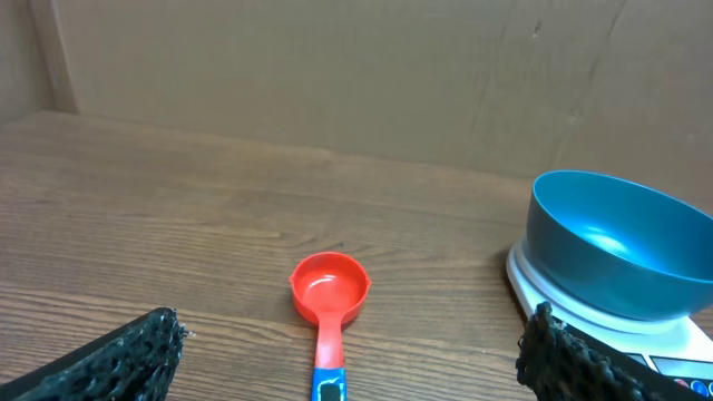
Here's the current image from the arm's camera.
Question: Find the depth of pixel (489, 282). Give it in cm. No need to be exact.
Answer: Estimated at 37 centimeters.

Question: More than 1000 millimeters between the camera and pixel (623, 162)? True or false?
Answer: False.

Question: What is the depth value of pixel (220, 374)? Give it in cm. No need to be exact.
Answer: Depth: 25 centimeters.

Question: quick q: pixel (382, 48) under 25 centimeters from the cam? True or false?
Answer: False.

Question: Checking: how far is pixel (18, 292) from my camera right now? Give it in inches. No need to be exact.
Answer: Somewhere near 11 inches.

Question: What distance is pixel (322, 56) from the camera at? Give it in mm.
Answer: Its depth is about 543 millimeters.

